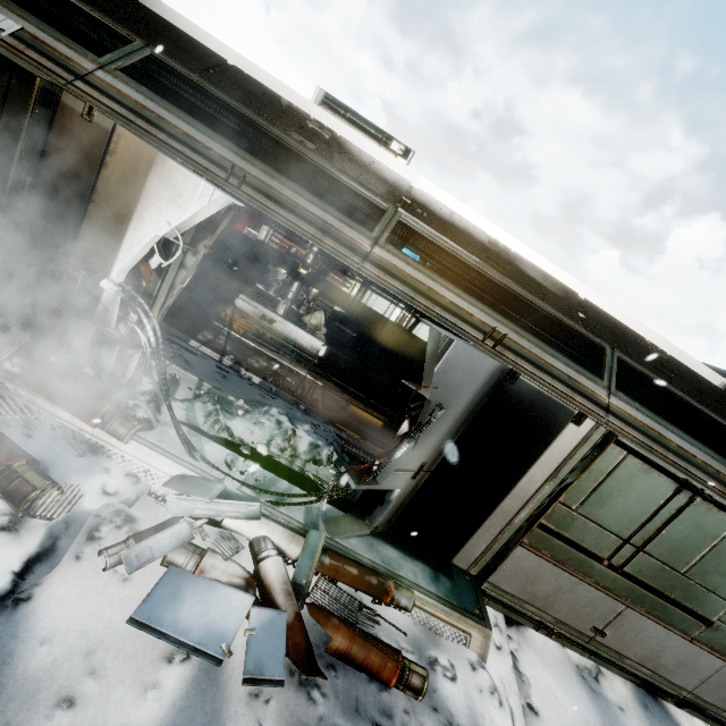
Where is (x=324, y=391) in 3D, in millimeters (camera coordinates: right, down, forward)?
(-939, 715, 8969)

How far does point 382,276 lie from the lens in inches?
167

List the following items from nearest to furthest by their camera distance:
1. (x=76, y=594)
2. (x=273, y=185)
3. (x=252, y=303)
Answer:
1. (x=76, y=594)
2. (x=273, y=185)
3. (x=252, y=303)

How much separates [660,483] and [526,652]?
9.06 ft

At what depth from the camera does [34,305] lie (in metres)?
4.41

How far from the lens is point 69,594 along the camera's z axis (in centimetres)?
280

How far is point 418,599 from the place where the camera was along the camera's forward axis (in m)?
4.23

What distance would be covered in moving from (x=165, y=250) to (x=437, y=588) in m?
5.12

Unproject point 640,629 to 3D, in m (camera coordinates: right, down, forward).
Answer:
(3.83, 3.68, 5.02)

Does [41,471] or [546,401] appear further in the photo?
[546,401]

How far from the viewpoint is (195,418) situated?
469cm

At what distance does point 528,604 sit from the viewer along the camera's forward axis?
5.00m

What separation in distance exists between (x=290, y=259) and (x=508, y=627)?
962 centimetres

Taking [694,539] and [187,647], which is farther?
[694,539]

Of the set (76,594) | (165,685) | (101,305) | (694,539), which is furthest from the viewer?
(694,539)

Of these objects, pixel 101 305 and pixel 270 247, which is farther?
pixel 270 247

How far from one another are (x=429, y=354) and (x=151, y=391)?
348cm

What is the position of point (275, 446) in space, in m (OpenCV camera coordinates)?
(-1.22, 1.16, 5.05)

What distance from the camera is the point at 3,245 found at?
4160mm

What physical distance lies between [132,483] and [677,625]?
23.6ft

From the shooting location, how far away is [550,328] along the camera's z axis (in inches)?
370

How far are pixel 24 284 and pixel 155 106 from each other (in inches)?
103

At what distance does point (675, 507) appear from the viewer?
447 centimetres
